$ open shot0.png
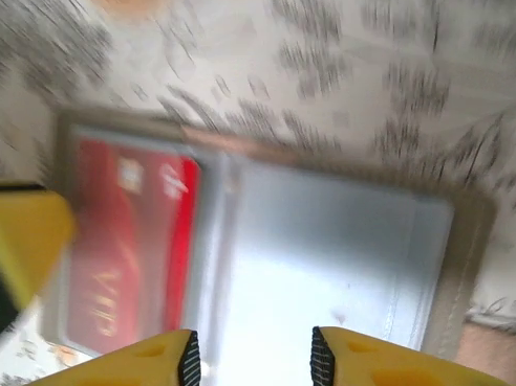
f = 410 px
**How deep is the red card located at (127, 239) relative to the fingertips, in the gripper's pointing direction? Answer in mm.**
About 61 millimetres.

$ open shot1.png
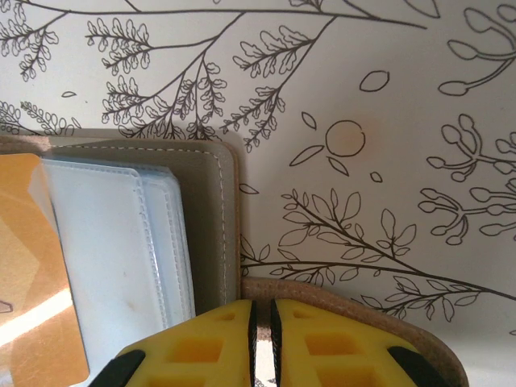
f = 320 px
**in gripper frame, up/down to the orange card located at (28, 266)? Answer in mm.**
9 millimetres up.

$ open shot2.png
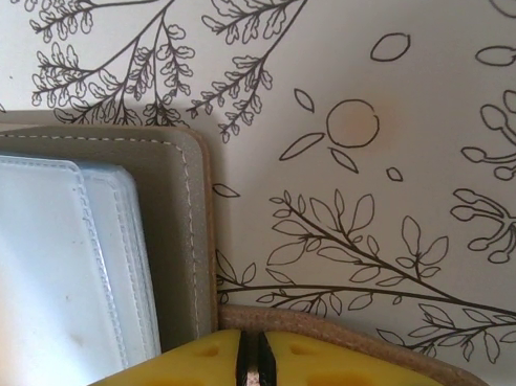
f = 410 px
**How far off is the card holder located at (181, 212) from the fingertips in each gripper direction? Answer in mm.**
15 millimetres left, then 33 millimetres up, then 3 millimetres forward.

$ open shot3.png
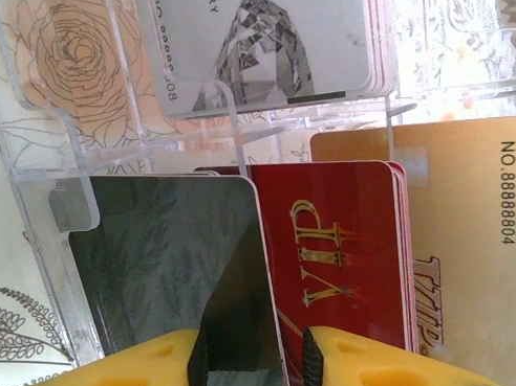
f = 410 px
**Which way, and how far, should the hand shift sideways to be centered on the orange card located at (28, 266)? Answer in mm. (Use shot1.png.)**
75 millimetres left.

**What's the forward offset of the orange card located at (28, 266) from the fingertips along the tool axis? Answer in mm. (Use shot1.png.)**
About 11 millimetres.

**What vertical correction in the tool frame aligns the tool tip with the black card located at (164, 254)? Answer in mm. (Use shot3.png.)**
19 millimetres up.

